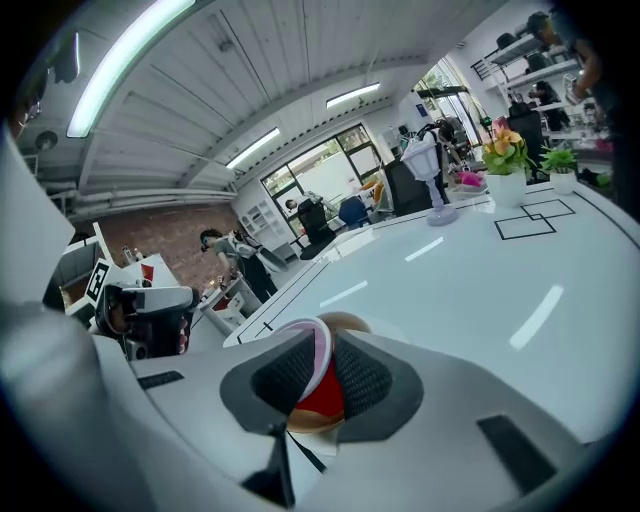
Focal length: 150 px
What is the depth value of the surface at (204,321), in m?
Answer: approximately 1.418 m
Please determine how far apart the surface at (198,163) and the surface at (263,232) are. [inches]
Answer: approximately 92.3 in
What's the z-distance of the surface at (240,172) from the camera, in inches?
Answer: approximately 135.7 in
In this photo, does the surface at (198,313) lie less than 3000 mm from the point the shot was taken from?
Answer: yes
